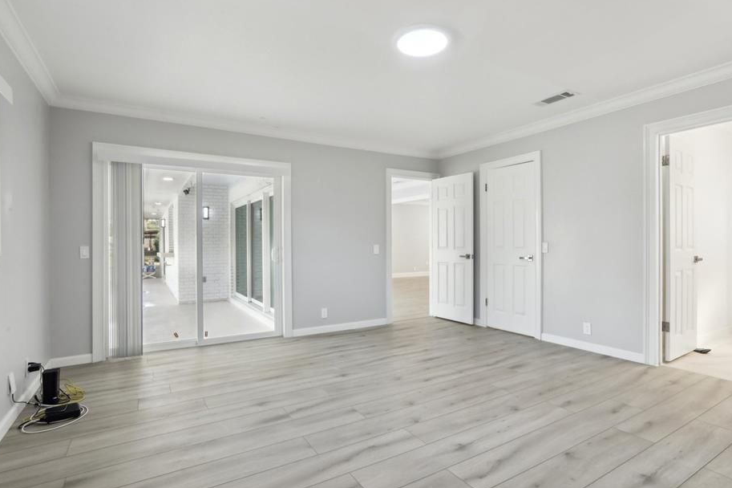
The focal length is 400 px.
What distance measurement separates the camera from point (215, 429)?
247 cm

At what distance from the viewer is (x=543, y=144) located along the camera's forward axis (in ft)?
14.9

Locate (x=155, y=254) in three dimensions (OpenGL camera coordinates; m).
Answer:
(-2.26, -0.11, -4.34)

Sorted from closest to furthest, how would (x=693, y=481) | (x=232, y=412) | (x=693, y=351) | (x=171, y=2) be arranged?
(x=693, y=481) → (x=171, y=2) → (x=232, y=412) → (x=693, y=351)

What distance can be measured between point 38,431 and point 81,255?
1.87m

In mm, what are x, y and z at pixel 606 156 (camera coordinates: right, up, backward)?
(2396, 874, -3921)

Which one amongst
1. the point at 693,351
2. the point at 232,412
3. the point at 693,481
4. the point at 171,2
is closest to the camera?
the point at 693,481

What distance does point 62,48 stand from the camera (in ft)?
9.32

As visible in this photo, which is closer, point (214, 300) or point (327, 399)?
point (327, 399)

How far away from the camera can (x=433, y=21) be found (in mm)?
2456

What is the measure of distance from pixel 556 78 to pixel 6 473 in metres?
4.41

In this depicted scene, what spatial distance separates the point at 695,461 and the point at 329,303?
381cm

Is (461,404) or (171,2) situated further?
(461,404)

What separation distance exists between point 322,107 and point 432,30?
5.69 feet

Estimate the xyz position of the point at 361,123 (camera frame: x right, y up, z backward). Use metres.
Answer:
(-0.05, 1.38, -4.56)

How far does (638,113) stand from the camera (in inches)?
144

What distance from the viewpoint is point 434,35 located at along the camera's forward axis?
2602 mm

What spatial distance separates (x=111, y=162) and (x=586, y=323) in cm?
508

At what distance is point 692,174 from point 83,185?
237 inches

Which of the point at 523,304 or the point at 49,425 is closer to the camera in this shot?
the point at 49,425

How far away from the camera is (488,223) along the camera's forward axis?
5.25 metres

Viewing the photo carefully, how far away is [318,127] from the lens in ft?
15.4

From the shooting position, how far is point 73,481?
195 cm
